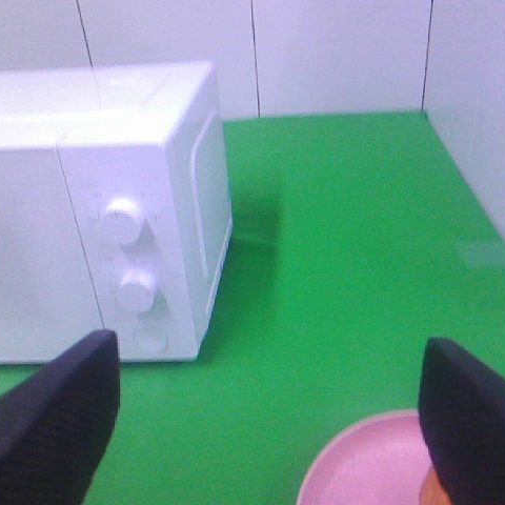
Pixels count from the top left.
[request] From the camera's view, is it false that the round button near (123,218) is to the left of the gripper?
[a] yes
[b] no
[reply] [b]
[request] Would lifting the round button near (123,218) straight up in the picture leave it on the right side of the image?
[a] no
[b] yes
[reply] [a]
